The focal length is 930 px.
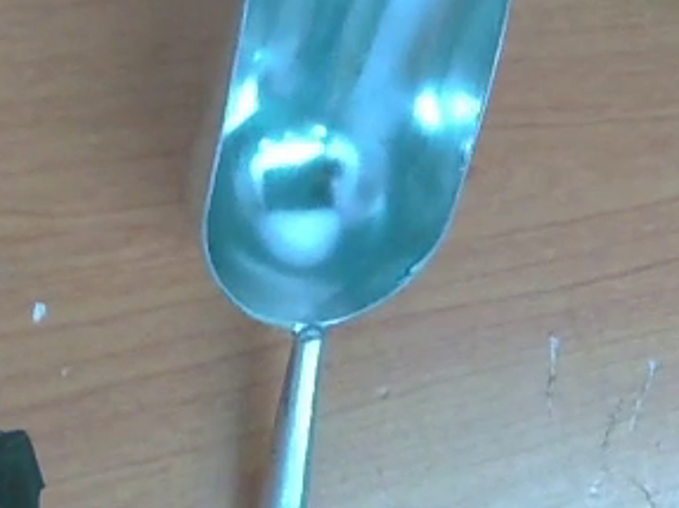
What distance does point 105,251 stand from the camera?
0.723ft

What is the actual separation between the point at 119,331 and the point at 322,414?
0.173ft

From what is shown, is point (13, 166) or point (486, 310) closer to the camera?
point (13, 166)

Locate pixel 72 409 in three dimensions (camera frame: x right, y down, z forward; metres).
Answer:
(-0.059, 0.035, 0.222)

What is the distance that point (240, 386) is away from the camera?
9.08 inches

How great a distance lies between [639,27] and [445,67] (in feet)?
0.279

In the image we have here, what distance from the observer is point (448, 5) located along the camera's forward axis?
18.6cm

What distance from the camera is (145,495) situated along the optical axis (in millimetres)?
228

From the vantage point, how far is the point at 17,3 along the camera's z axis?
21.0 cm

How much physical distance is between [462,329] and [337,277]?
0.159 feet

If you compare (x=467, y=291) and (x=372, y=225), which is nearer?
(x=372, y=225)

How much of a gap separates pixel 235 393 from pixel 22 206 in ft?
0.213

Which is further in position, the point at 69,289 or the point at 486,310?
the point at 486,310

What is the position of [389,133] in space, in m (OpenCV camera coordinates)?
(0.011, -0.027, 0.203)

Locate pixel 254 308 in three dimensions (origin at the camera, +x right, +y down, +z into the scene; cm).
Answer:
(-1.7, 1.1, 20.0)

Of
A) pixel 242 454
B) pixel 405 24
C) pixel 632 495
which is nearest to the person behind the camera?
pixel 405 24

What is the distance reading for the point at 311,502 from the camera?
0.238 m

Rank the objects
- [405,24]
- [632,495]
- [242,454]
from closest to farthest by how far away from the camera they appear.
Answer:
1. [405,24]
2. [242,454]
3. [632,495]

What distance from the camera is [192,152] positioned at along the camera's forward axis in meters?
0.222

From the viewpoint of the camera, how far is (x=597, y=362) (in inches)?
9.98

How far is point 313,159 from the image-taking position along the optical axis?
0.680 feet

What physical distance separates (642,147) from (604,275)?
38 mm

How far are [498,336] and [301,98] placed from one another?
0.300 feet
